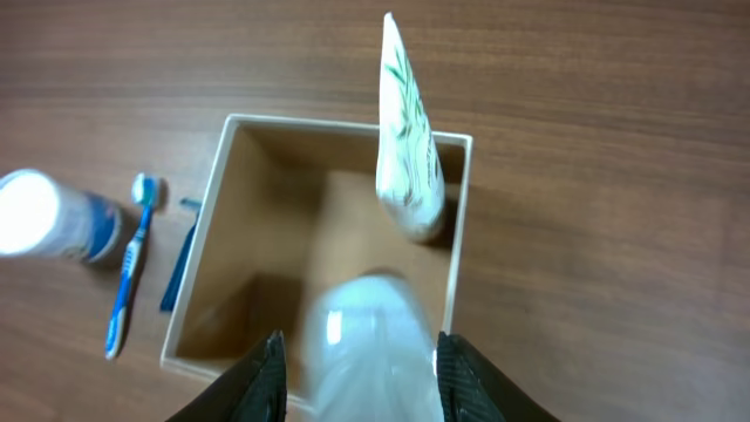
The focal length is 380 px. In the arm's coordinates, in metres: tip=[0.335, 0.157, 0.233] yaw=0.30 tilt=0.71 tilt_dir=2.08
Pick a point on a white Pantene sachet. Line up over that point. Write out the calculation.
White Pantene sachet: pixel (410, 185)
Going straight down, the gripper lands at: (421, 324)
Gap right in the image ≈ 0.005 m, after correcting for the viewing angle (in raw pixels, the point is left of the landing spot)
Gap up in the image ≈ 0.068 m
Image right, in the arm's axes = (cos(yaw), sin(yaw)) = (cos(0.30), sin(0.30)) = (0.955, 0.296)
Image up, in the arm's axes = (-sin(yaw), cos(yaw)) = (-0.296, 0.955)
Move = gap right × image right + gap up × image up = 0.005 × (0.955, 0.296) + 0.068 × (-0.296, 0.955) = (-0.015, 0.066) m
Goal = tip + move = (0.335, 0.157) + (-0.015, 0.066) = (0.320, 0.223) m
Distance to move = √((-0.015)² + 0.066²) = 0.068 m
Lined up to begin with (within 0.02 m)? 0.068 ≥ 0.02, so no
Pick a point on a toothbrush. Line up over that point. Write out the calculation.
Toothbrush: pixel (144, 192)
Going straight down, the gripper lands at: (421, 324)
Gap right in the image ≈ -0.283 m
Gap up in the image ≈ 0.127 m
Image right, in the arm's axes = (cos(yaw), sin(yaw)) = (cos(0.30), sin(0.30)) = (0.955, 0.296)
Image up, in the arm's axes = (-sin(yaw), cos(yaw)) = (-0.296, 0.955)
Move = gap right × image right + gap up × image up = -0.283 × (0.955, 0.296) + 0.127 × (-0.296, 0.955) = (-0.308, 0.038) m
Goal = tip + move = (0.335, 0.157) + (-0.308, 0.038) = (0.027, 0.195) m
Distance to move = √((-0.308)² + 0.038²) = 0.310 m
Lined up to begin with (within 0.02 m)? 0.310 ≥ 0.02, so no
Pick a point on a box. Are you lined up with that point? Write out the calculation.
Box: pixel (295, 232)
Going straight down, the gripper lands at: (421, 324)
Gap right in the image ≈ -0.119 m
Gap up in the image ≈ 0.084 m
Image right, in the arm's axes = (cos(yaw), sin(yaw)) = (cos(0.30), sin(0.30)) = (0.955, 0.296)
Image up, in the arm's axes = (-sin(yaw), cos(yaw)) = (-0.296, 0.955)
Move = gap right × image right + gap up × image up = -0.119 × (0.955, 0.296) + 0.084 × (-0.296, 0.955) = (-0.139, 0.045) m
Goal = tip + move = (0.335, 0.157) + (-0.139, 0.045) = (0.196, 0.202) m
Distance to move = √((-0.139)² + 0.045²) = 0.146 m
Lined up (within 0.02 m)? 0.146 ≥ 0.02, so no
